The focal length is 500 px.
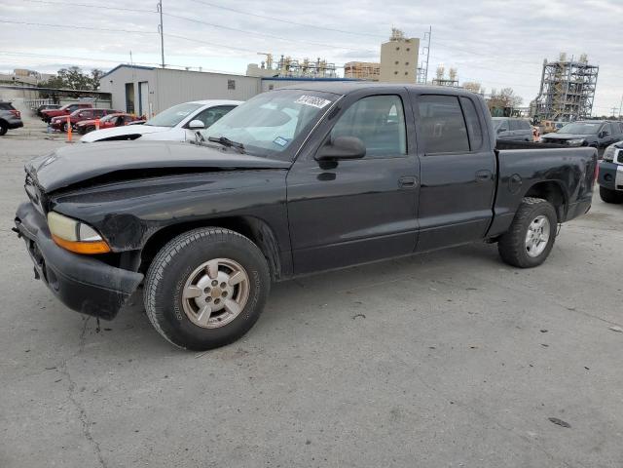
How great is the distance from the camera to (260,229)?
342 cm

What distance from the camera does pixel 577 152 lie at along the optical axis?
214 inches

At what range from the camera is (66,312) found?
3.81 meters

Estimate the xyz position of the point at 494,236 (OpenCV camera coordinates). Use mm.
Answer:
(1830, 24, 4992)

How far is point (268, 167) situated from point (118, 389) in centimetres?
165

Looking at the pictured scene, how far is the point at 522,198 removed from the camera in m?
4.98

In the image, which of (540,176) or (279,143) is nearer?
(279,143)

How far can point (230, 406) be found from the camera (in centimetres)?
274

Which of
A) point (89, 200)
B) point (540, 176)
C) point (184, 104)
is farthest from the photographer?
point (184, 104)

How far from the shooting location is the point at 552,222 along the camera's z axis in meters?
5.32

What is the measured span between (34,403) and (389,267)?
3434 millimetres

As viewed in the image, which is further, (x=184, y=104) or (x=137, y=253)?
(x=184, y=104)

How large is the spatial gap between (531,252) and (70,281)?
176 inches

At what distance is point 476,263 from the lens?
5.46 metres

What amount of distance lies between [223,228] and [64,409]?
135cm

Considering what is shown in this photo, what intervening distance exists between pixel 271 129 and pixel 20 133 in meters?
27.9

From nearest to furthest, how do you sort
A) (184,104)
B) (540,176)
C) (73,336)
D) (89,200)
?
(89,200) → (73,336) → (540,176) → (184,104)

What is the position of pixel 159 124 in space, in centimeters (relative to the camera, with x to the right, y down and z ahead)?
(-288, -207, 947)

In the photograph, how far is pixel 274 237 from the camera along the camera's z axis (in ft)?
11.4

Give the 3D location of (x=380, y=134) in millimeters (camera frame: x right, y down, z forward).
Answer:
(544, -792, 3971)

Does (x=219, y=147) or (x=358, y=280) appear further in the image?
(x=358, y=280)

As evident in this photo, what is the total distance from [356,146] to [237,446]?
2.06m

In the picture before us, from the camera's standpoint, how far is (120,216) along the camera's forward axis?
2.86 m
